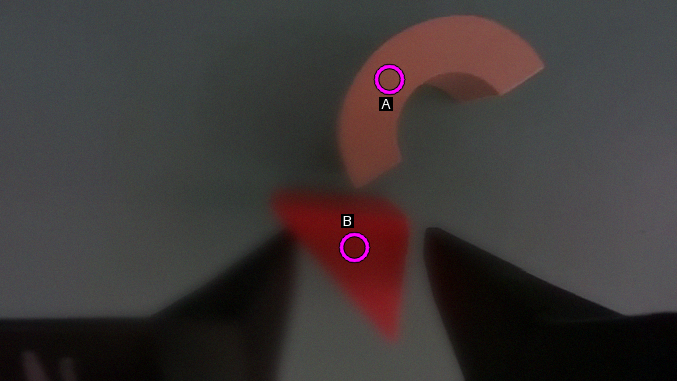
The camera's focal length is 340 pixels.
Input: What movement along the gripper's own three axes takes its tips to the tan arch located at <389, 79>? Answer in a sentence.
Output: Shift 0.3 cm right, 5.1 cm up and 0.5 cm back.
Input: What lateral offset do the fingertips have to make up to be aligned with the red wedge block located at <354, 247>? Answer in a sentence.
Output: I'd say 0.5 cm left.
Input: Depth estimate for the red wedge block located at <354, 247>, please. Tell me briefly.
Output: Around 9.6 cm.
